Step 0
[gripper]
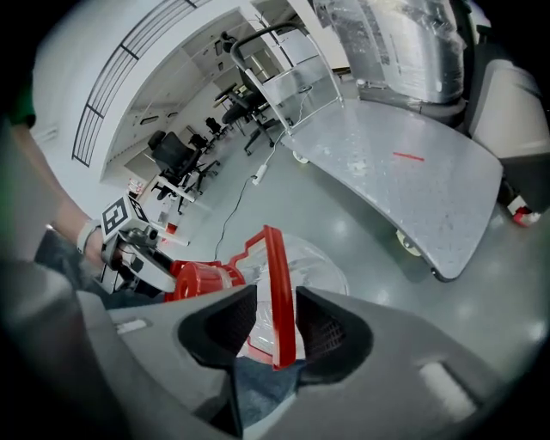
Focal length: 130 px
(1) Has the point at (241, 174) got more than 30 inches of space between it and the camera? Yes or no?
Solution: yes
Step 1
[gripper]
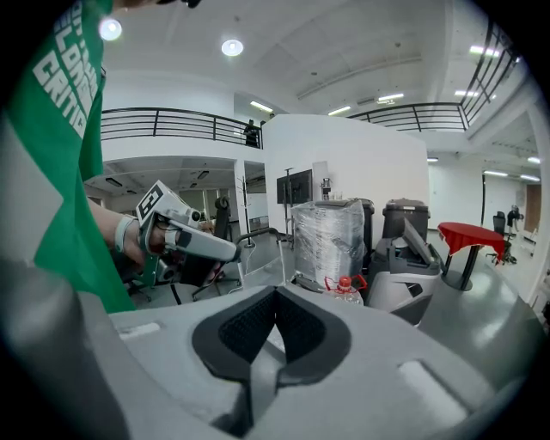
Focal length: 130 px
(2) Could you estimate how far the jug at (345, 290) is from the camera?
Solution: The jug at (345, 290) has a depth from the camera of 22.4 inches.
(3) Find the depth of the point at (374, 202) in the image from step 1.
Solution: The photo places the point at (374, 202) in the image from step 1 at a depth of 79.8 inches.
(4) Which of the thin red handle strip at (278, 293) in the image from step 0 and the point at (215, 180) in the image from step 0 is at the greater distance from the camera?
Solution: Of the thin red handle strip at (278, 293) in the image from step 0 and the point at (215, 180) in the image from step 0, the one farther from the camera is the point at (215, 180) in the image from step 0.
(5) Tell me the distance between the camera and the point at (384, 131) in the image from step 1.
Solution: Seen from the camera, the point at (384, 131) in the image from step 1 lies at a depth of 63.0 inches.
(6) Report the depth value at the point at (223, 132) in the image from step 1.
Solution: The distance between the camera and the point at (223, 132) in the image from step 1 comes out to 121.3 inches.
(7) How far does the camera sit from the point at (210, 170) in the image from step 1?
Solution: Along the camera's viewing axis, the point at (210, 170) in the image from step 1 is 160.4 inches out.
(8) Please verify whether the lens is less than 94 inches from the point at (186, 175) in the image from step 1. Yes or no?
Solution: no
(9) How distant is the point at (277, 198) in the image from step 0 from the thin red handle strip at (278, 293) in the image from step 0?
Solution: The actual distance between the thin red handle strip at (278, 293) in the image from step 0 and the point at (277, 198) in the image from step 0 is close to 32.0 inches.
